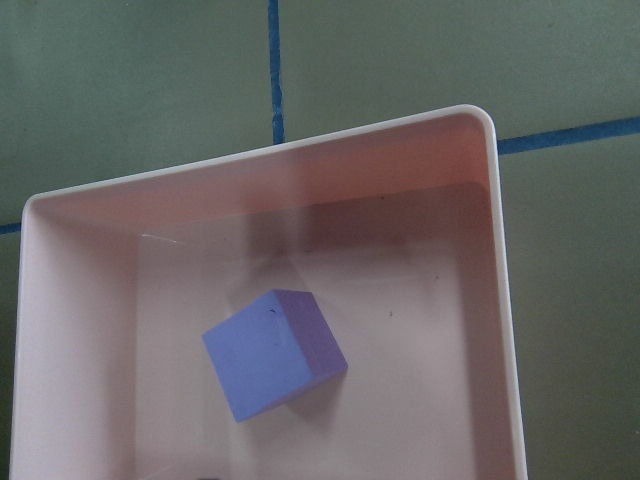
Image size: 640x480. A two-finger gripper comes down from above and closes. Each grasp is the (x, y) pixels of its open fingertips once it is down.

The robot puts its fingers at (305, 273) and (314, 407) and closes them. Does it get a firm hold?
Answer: Yes

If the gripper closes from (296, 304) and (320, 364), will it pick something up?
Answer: No

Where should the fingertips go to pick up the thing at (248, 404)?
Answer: [[253, 298], [296, 418]]

